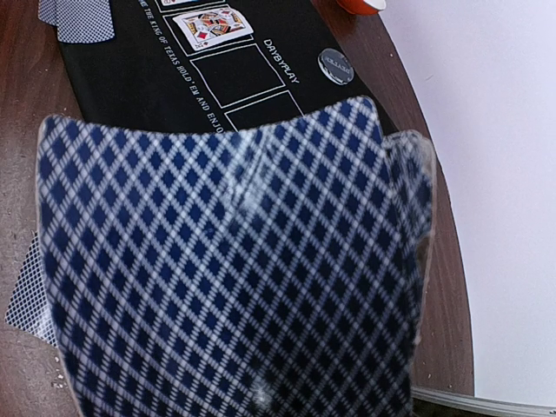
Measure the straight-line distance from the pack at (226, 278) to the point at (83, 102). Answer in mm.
Best guess: 249 millimetres.
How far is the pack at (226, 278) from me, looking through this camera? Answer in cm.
Roughly 6.0 centimetres from the viewpoint.
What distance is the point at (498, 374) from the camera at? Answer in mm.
I'd estimate 393 millimetres.
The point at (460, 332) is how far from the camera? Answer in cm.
The depth is 42.2 centimetres.
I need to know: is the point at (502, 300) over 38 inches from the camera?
No
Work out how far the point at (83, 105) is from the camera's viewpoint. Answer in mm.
Roughly 211 millimetres.
